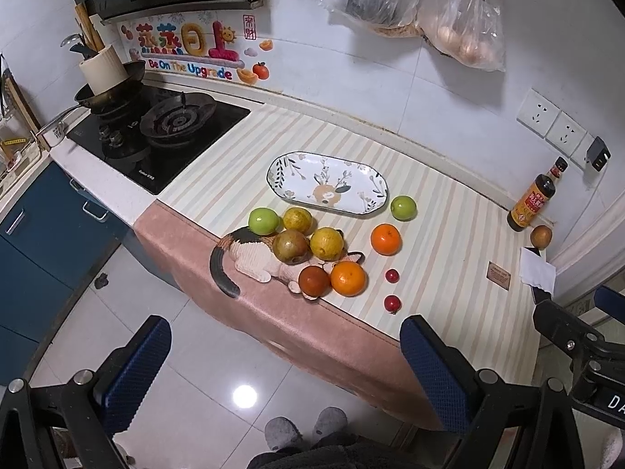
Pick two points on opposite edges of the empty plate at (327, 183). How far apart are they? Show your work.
True size ~ 28.5 cm
Edge pixels: (267, 171), (388, 196)
Size in pixels = sqrt((388 - 267)**2 + (196 - 171)**2) = 124 px
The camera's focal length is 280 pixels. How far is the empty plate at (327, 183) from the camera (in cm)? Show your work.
Distance from the camera = focal length * true size / size in pixels = 280 * 28.5 / 124 = 64.4 cm
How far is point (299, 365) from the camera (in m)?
0.629
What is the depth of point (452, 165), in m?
0.639
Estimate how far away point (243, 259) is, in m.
0.552
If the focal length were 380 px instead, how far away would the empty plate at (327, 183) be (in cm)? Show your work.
Distance from the camera = focal length * true size / size in pixels = 380 * 28.5 / 124 = 87.3 cm
